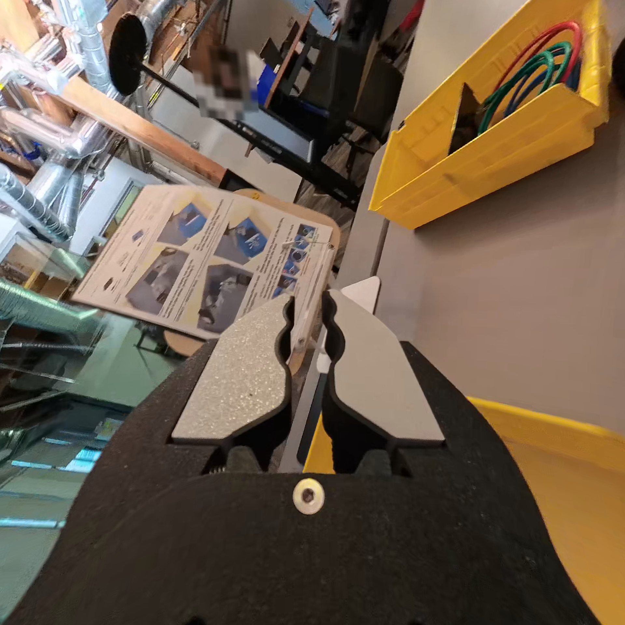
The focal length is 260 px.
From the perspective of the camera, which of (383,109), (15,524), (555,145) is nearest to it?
(555,145)

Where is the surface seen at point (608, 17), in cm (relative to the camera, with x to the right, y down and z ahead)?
(39.8, -39.7, 35.3)

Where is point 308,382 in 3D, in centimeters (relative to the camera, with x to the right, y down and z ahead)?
(-0.9, 17.4, 64.8)

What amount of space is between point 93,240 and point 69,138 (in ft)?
4.092

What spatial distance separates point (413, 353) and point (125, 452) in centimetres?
8.5

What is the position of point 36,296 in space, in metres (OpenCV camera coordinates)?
(-3.714, -0.221, 3.530)

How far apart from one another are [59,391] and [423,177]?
689.1 centimetres

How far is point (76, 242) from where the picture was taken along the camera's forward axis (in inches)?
127.13

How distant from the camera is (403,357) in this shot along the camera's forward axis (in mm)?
88

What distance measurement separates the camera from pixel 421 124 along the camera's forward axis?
51.9 cm

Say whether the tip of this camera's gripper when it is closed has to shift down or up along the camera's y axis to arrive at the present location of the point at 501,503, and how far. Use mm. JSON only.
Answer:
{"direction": "down", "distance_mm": 47}

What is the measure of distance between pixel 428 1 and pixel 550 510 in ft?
5.813

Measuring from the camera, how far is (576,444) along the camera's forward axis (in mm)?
181

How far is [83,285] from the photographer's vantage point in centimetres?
49.1

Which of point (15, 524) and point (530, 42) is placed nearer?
point (530, 42)

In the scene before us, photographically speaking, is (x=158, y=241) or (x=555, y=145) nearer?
(x=555, y=145)

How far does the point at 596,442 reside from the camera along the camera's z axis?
16.0 cm

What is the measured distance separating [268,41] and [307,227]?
291.8cm

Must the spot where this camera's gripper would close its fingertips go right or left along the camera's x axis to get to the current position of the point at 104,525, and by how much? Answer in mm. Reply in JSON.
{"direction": "left", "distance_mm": 37}

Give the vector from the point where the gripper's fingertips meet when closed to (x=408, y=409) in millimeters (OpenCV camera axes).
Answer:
(27, 35, -73)

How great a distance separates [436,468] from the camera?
2.28 inches

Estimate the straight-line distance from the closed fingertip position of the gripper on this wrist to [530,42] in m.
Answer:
0.536

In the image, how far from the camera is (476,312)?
348 mm

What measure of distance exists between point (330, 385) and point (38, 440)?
756.1 cm

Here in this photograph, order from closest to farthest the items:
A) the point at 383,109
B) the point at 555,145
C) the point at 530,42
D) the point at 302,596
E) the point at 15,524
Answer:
the point at 302,596, the point at 555,145, the point at 530,42, the point at 383,109, the point at 15,524

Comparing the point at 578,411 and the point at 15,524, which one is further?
the point at 15,524

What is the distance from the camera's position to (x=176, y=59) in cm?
458.9
